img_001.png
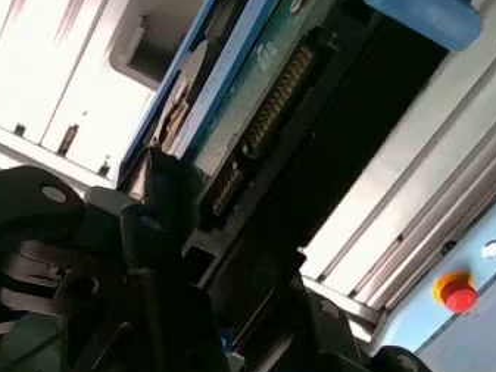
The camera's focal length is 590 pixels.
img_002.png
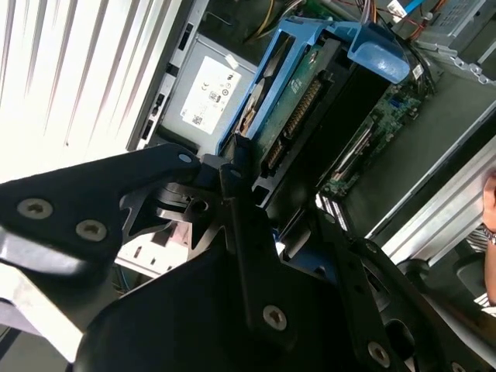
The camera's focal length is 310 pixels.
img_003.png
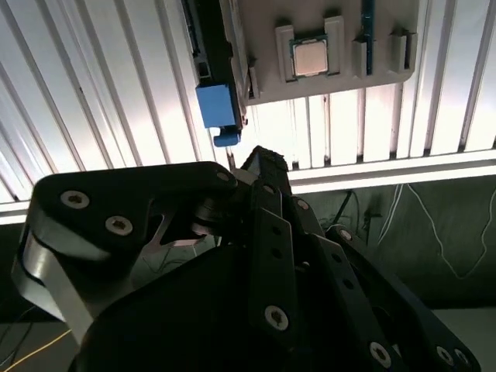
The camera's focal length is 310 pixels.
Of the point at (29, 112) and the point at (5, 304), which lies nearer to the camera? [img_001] The point at (5, 304).
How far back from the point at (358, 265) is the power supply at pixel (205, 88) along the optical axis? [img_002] 24.6 cm.
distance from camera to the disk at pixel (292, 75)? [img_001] 11.6 cm.
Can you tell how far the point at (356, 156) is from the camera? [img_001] 11.6 cm.
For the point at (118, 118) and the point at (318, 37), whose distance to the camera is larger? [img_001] The point at (118, 118).
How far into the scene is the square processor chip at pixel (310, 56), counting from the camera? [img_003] 30.4 cm.
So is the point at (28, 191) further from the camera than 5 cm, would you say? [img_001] Yes.
